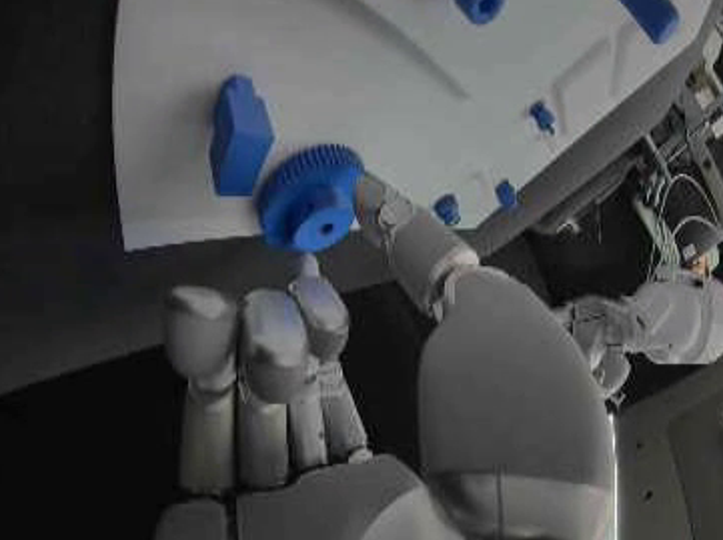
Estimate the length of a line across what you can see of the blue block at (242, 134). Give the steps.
Real span ≈ 3.1 cm
Opposite edges: (236, 196), (248, 78)
Apparent span = √((248 - 236)² + (196 - 78)²) = 119 px
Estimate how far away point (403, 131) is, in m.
0.134
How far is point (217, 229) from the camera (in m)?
0.125
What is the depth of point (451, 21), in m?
0.082
